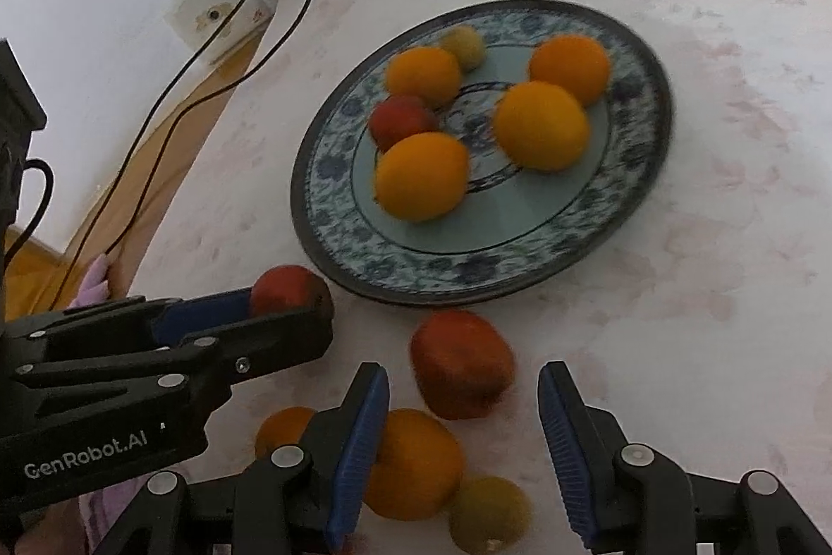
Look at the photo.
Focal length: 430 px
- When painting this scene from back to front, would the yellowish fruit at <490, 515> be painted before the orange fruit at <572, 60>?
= no
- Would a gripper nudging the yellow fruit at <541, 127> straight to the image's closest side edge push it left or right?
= right
